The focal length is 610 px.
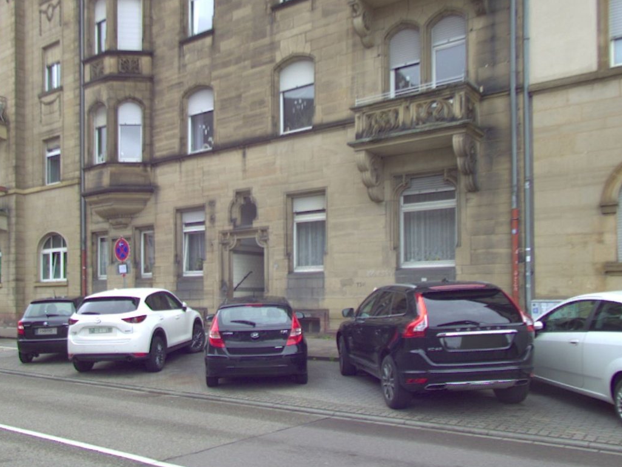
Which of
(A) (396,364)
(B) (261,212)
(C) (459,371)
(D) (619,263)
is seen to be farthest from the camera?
(B) (261,212)

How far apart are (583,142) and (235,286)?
9.68m

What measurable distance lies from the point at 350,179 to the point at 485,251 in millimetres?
3777

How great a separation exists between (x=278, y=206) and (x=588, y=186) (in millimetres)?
7383

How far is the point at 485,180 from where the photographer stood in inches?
555

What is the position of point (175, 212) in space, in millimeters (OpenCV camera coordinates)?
(-4332, -666, 18957)

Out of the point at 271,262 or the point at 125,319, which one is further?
the point at 271,262

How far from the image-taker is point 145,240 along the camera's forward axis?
66.8ft

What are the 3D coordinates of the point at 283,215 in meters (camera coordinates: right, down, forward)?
(-0.80, -0.47, 16.82)

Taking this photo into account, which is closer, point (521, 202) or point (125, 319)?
point (125, 319)

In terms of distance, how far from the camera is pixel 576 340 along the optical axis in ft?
26.9

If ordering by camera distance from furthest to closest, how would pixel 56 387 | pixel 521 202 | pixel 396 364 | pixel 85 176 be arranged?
pixel 85 176 → pixel 521 202 → pixel 56 387 → pixel 396 364

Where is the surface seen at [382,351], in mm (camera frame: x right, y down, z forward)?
(978, 1595, 8567)

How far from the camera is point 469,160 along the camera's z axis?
44.7 ft

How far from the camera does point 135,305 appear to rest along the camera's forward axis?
1155 cm

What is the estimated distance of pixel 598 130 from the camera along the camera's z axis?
13.2 meters

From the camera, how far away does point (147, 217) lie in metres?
19.6

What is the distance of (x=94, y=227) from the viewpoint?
68.7 feet

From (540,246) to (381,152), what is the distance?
13.1ft

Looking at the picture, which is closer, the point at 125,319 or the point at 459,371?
the point at 459,371

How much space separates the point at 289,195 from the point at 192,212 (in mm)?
3705

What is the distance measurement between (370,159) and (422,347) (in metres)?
7.69

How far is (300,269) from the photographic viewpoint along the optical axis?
54.8ft
